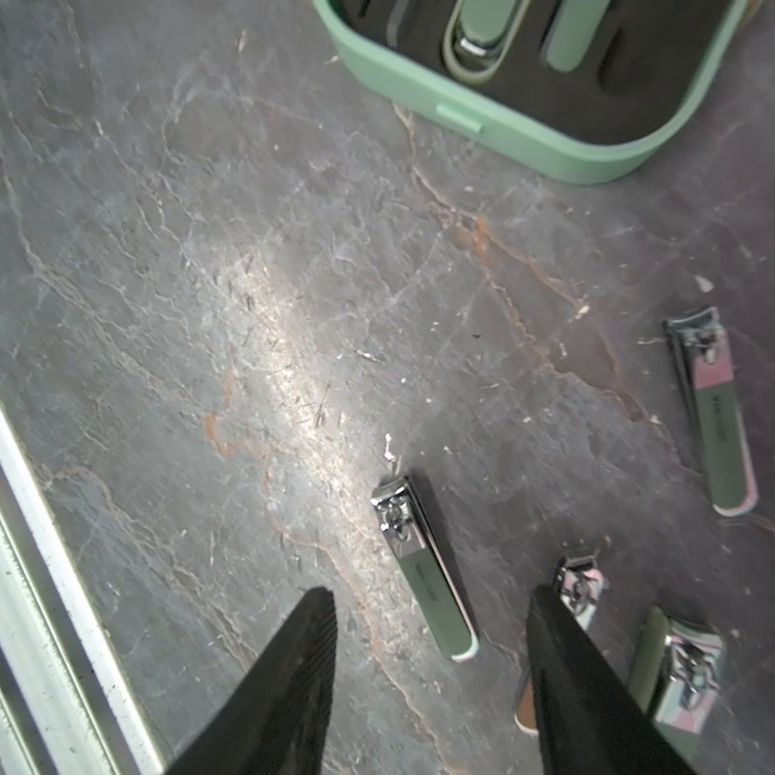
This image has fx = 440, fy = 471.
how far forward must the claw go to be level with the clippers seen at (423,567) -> Approximately 28 millimetres.
